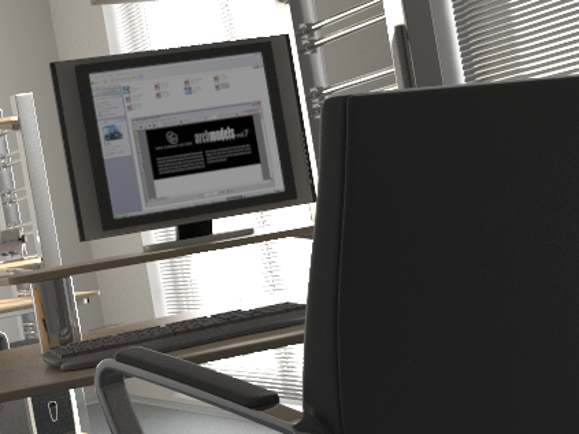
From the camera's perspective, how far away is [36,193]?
5.00 metres

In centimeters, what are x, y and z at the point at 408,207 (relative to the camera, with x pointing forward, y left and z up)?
(137, -14, 1)

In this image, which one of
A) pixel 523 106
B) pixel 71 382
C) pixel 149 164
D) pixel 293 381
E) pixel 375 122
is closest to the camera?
pixel 375 122

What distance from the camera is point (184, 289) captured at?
241 inches

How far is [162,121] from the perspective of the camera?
2566 millimetres

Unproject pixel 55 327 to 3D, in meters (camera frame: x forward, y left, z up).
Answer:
(2.34, 0.45, -0.21)

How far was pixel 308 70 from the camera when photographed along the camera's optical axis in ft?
9.68

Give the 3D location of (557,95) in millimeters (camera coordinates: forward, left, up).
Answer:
(1532, -341, 155)

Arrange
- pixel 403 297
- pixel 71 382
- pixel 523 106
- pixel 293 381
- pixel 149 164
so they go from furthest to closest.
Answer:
pixel 293 381 > pixel 149 164 > pixel 71 382 > pixel 523 106 > pixel 403 297

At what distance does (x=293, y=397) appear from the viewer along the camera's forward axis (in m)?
5.27

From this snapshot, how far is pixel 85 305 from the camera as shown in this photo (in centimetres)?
701

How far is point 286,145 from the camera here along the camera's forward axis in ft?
8.65

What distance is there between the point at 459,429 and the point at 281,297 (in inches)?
51.4

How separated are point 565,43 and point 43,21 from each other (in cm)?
423

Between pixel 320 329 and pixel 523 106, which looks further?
pixel 523 106

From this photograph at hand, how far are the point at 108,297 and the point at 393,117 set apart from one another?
5739 mm

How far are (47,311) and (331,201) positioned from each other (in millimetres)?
1159

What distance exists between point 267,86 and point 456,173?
4.13 ft

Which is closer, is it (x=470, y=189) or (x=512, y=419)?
(x=470, y=189)

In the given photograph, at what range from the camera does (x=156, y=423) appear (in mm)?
5870

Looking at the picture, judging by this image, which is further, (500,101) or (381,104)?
(500,101)

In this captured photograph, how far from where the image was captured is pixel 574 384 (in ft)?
5.39

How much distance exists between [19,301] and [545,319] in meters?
3.57
